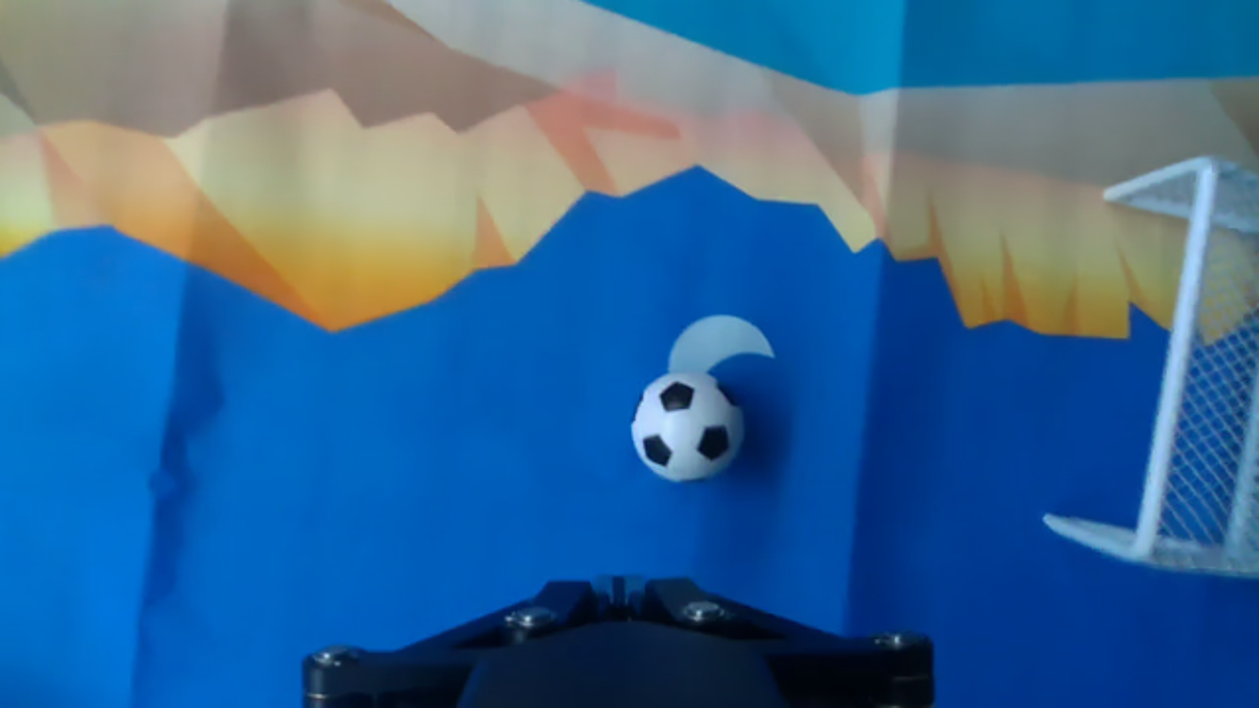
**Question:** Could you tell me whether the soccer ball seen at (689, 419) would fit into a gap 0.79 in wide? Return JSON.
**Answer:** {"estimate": false}

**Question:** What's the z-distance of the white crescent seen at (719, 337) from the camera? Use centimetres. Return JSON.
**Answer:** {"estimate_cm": 30.1}

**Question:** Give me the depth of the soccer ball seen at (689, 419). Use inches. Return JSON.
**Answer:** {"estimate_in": 10.8}

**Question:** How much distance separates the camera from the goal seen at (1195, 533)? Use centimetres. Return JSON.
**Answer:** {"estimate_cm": 29.8}

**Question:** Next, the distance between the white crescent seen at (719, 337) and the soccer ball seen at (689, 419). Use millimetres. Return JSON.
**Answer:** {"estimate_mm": 39}

